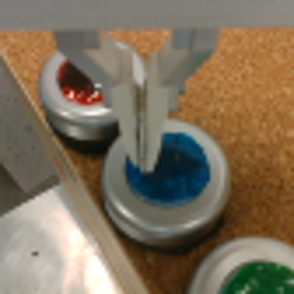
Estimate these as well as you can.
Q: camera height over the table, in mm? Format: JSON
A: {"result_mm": 206}
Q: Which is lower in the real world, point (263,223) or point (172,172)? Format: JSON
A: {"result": "point (263,223)"}
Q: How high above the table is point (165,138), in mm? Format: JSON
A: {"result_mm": 44}
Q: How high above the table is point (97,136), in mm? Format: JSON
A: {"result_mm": 23}
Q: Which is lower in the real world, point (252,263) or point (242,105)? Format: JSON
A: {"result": "point (242,105)"}
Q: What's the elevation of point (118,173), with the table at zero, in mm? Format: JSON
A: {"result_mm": 39}
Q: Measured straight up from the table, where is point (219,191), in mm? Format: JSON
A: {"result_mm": 37}
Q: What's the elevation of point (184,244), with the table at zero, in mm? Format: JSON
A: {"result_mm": 20}
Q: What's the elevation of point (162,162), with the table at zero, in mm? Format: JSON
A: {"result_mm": 45}
